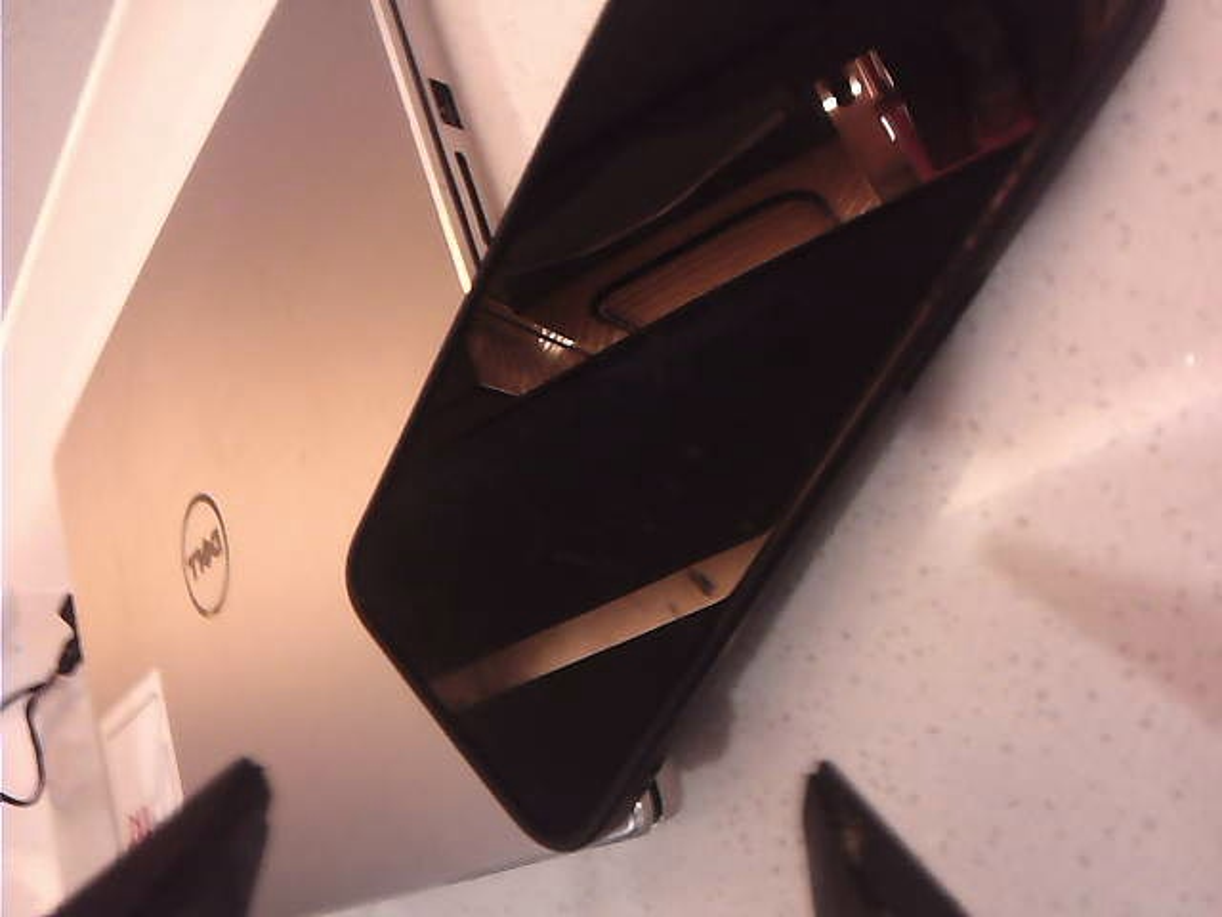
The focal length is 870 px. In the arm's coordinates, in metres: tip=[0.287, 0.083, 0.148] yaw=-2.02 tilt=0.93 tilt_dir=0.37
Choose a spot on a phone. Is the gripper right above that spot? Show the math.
Phone: at (726, 383)
Spot straight below the gripper: (858, 696)
Error right in the image ≈ -0.011 m
Error up in the image ≈ 0.050 m
Image right, in the arm's axes = (cos(yaw), sin(yaw)) = (cos(-2.02), sin(-2.02)) = (-0.434, -0.901)
Image up, in the arm's axes = (-sin(yaw), cos(yaw)) = (0.901, -0.434)
Move = error right × image right + error up × image up = -0.011 × (-0.434, -0.901) + 0.050 × (0.901, -0.434) = (0.050, -0.012) m
Goal = tip + move = (0.287, 0.083) + (0.050, -0.012) = (0.337, 0.071) m
Distance to move = √(0.050² + (-0.012)²) = 0.051 m
Lined up (within 0.02 m)? 0.051 ≥ 0.02, so no
